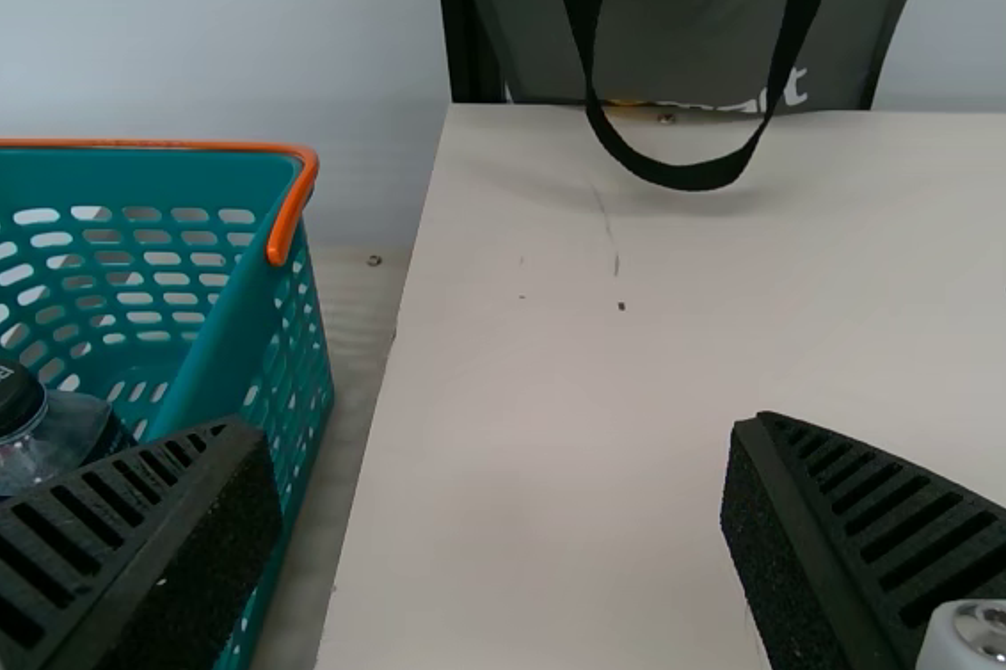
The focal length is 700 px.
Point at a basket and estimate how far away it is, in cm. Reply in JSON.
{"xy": [146, 278], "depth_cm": 50.1}
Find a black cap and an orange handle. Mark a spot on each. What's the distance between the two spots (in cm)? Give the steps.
Black cap: pixel (11, 397), depth ≈ 32.8 cm
Orange handle: pixel (295, 198), depth ≈ 36.1 cm
Gap in the image plane ≈ 16.2 cm
Depth gap = 36.1 - 32.8 = 3.3 cm
Total distance = √(gap in the image plane² + depth gap²) = √(16.2² + 3.3²) = 16.5 cm
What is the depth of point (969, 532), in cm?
8.5
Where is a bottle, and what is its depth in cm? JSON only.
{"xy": [39, 432], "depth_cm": 34.4}
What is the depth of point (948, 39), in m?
0.68
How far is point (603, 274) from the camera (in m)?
0.42
